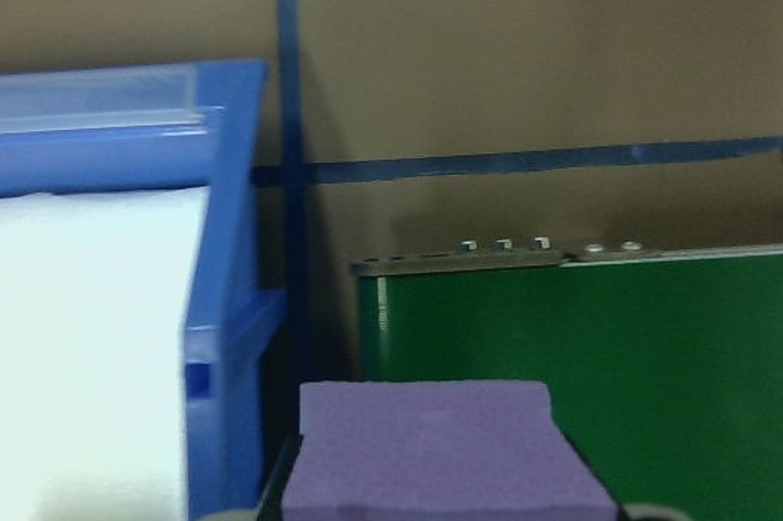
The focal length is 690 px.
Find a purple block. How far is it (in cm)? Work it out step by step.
Position in the image: (422, 479)
Endpoints: (290, 480), (595, 480)
Span in pixels = 595 - 290 = 305 px
Real span ≈ 5.5 cm
Distance = focal length × real span / span in pixels = 690 × 5.5 / 305 = 12.4 cm
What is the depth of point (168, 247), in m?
0.316
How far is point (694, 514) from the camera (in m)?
0.278
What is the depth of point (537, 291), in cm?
27.2
